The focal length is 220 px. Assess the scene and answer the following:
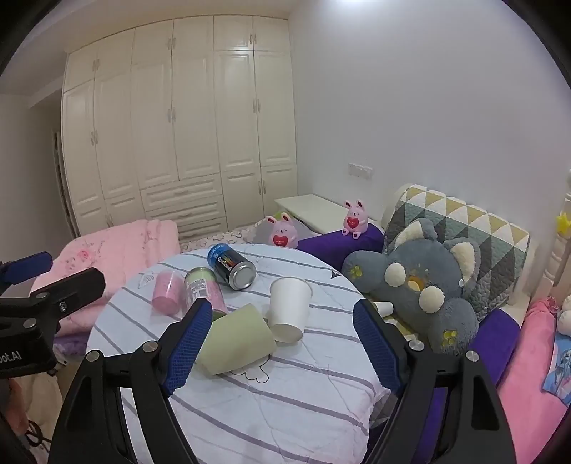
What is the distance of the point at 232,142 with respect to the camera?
1.84 m

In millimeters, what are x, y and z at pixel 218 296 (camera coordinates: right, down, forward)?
(-103, 84, 344)

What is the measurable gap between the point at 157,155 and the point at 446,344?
2.23 metres

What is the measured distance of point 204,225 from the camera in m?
2.04

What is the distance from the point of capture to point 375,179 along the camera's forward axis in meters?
1.25

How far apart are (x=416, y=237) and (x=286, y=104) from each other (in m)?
1.83

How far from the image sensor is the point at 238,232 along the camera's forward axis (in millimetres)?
1734

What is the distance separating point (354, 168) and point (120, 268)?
4.990ft

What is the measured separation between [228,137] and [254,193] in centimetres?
61.8

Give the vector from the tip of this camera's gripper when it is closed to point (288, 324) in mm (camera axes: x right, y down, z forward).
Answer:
(7, 71, 152)

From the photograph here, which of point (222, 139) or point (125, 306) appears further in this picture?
point (222, 139)

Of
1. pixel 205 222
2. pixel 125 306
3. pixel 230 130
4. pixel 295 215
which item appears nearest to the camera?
pixel 125 306

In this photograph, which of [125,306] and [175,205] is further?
[175,205]

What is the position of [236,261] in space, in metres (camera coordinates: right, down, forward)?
(-0.087, 0.032, 0.417)

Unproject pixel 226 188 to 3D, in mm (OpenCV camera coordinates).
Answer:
(-520, -526, 1993)

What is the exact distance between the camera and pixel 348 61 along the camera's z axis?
1071 millimetres

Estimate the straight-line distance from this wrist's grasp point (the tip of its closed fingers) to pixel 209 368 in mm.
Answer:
180

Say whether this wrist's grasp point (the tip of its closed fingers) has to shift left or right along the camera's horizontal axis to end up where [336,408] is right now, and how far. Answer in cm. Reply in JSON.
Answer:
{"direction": "right", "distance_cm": 6.4}

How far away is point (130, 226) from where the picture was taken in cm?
129.2

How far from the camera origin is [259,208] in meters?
2.21

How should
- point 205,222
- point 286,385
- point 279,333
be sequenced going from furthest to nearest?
point 205,222 → point 279,333 → point 286,385

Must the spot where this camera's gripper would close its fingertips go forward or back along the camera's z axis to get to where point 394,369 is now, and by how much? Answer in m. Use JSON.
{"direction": "back", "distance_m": 0.064}

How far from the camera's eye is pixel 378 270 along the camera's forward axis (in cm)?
79.1

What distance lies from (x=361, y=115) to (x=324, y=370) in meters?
1.44

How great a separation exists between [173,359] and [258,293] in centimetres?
35.5

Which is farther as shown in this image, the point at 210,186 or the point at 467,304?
the point at 210,186

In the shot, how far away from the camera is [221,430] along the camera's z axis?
0.18m
